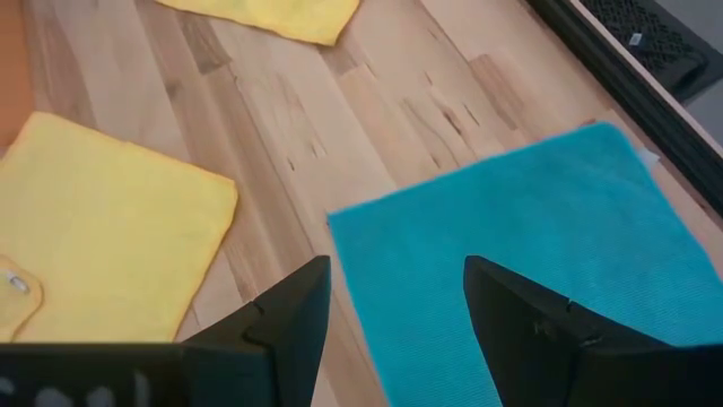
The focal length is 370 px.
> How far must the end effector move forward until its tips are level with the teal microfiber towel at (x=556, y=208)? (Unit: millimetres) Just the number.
208
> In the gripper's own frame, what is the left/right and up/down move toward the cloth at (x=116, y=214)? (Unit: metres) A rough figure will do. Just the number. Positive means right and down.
-0.26, 0.08
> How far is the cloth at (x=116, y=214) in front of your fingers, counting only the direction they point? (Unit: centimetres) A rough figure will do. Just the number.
25
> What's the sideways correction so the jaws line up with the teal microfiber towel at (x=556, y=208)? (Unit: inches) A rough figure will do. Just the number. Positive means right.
6
